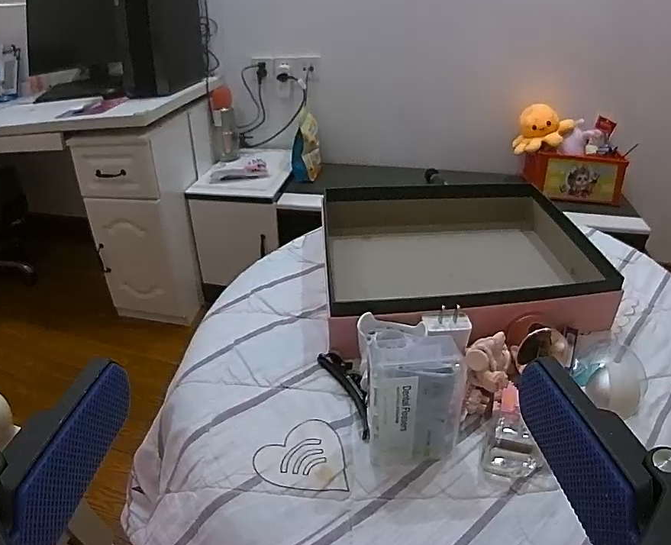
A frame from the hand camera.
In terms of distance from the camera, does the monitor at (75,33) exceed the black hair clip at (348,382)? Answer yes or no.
yes

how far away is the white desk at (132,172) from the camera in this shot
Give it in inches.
48.2 in

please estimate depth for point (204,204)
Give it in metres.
1.413 m

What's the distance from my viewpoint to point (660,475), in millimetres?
62 mm

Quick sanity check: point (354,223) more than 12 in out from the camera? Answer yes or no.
yes

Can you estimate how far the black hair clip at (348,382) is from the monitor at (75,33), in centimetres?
170.1 cm

